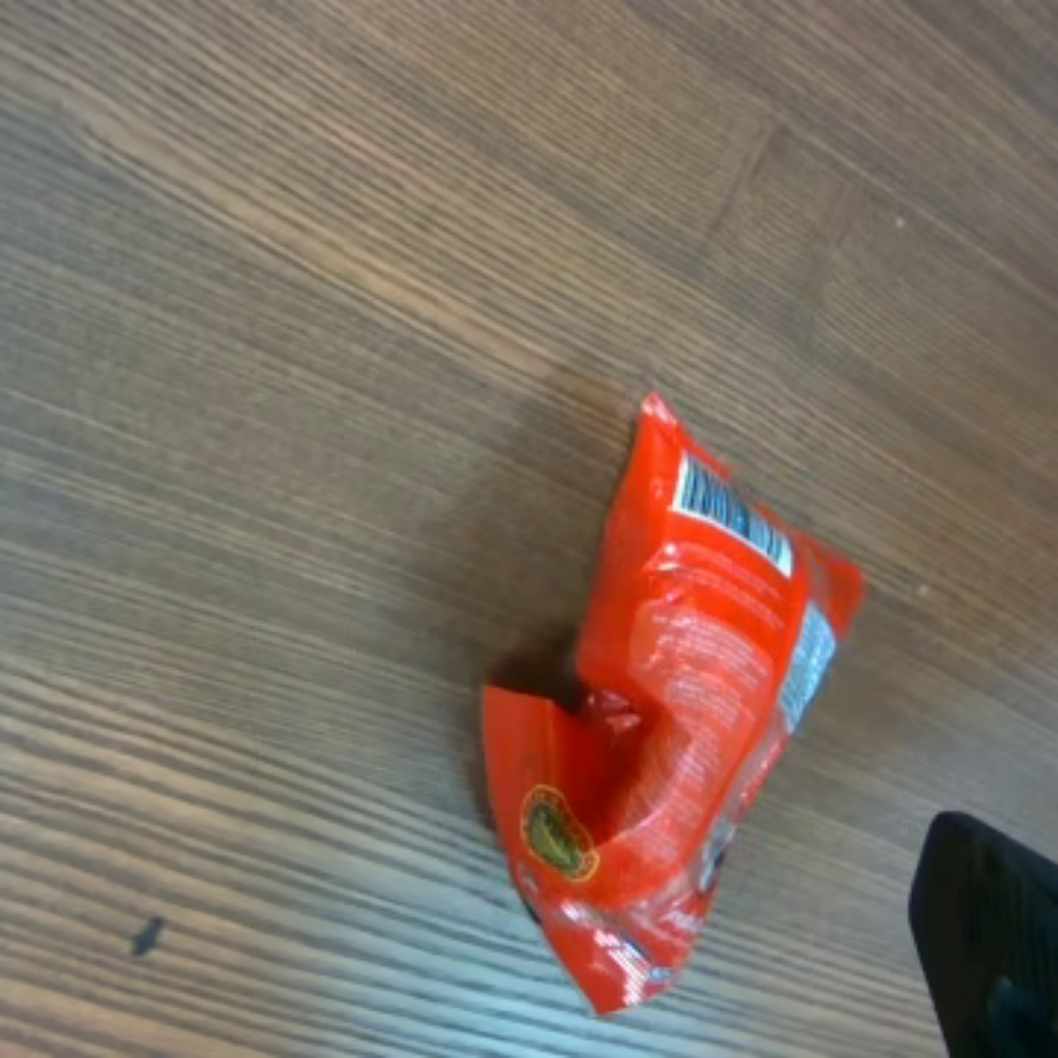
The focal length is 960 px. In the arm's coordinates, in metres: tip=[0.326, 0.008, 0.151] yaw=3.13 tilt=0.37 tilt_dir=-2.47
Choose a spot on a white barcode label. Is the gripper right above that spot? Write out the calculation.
White barcode label: pixel (709, 501)
Where the gripper would land: (257, 520)
Gap right in the picture ≈ 0.114 m
Gap up in the picture ≈ 0.006 m
Picture right, in the arm's axes = (cos(yaw), sin(yaw)) = (cos(3.13), sin(3.13)) = (-1.000, 0.012)
Picture up, in the arm's axes = (-sin(yaw), cos(yaw)) = (-0.012, -1.000)
Move = gap right × picture right + gap up × picture up = 0.114 × (-1.000, 0.012) + 0.006 × (-0.012, -1.000) = (-0.114, -0.005) m
New position = tip + move = (0.326, 0.008) + (-0.114, -0.005) = (0.212, 0.003) m
Length of the move = √((-0.114)² + (-0.005)²) = 0.114 m
Lined up (within 0.02 m)? 0.114 ≥ 0.02, so no
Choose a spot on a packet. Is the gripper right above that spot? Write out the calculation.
Packet: pixel (624, 768)
Where the gripper would land: (257, 520)
Gap right in the picture ≈ 0.090 m
Gap up in the picture ≈ -0.064 m
Picture right, in the arm's axes = (cos(yaw), sin(yaw)) = (cos(3.13), sin(3.13)) = (-1.000, 0.012)
Picture up, in the arm's axes = (-sin(yaw), cos(yaw)) = (-0.012, -1.000)
Move = gap right × picture right + gap up × picture up = 0.090 × (-1.000, 0.012) + (-0.064) × (-0.012, -1.000) = (-0.089, 0.065) m
New position = tip + move = (0.326, 0.008) + (-0.089, 0.065) = (0.237, 0.073) m
Length of the move = √((-0.089)² + 0.065²) = 0.110 m
Lined up (within 0.02 m)? 0.110 ≥ 0.02, so no
